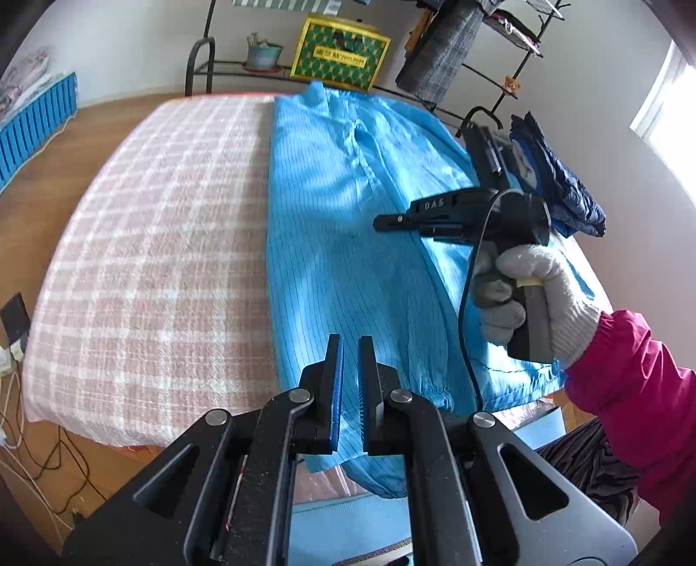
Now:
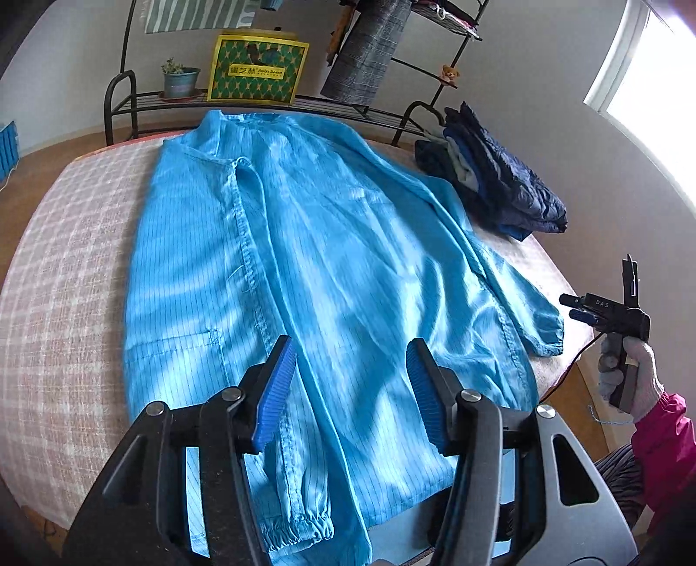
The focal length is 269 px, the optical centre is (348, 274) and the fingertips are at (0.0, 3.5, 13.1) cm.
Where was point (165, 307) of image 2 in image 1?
[310, 213]
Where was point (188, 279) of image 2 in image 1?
[327, 198]
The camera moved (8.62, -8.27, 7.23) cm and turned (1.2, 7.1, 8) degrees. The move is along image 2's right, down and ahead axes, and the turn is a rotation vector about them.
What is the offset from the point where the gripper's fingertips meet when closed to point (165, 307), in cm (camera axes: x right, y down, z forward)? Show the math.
In image 1: (310, 213)
Lens distortion: too large to triangulate
Depth ≈ 20.7 cm
Right of the camera ≈ -17.1 cm
Down from the camera ≈ 3.1 cm
Offset = (right, down, depth) − fingertips = (-17.1, 3.1, 20.7) − (0.0, 3.5, 13.1) = (-17.1, -0.4, 7.6) cm
Between the fingers? no
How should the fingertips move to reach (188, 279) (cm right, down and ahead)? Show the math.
In image 1: (327, 198)
Lens distortion: too large to triangulate
Depth ≈ 23.2 cm
Right of the camera ≈ -15.9 cm
Down from the camera ≈ 0.5 cm
Offset = (right, down, depth) − fingertips = (-15.9, 0.5, 23.2) − (0.0, 3.5, 13.1) = (-15.9, -3.0, 10.1) cm
Between the fingers? no
